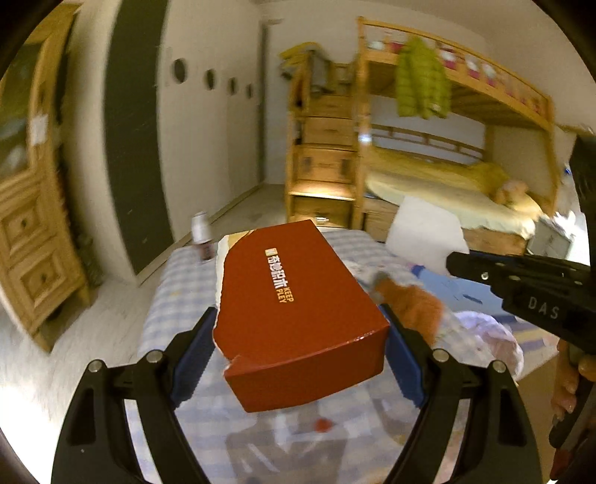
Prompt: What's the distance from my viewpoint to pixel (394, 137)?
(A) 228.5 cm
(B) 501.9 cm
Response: A

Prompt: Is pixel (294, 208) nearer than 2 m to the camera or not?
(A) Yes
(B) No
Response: A

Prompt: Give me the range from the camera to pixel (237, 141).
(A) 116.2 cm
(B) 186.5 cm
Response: B

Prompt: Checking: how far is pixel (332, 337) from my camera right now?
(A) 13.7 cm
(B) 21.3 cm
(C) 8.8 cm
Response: C

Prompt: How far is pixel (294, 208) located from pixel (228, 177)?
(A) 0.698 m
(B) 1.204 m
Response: A

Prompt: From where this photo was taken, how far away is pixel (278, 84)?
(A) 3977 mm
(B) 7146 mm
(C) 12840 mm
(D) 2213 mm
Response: D

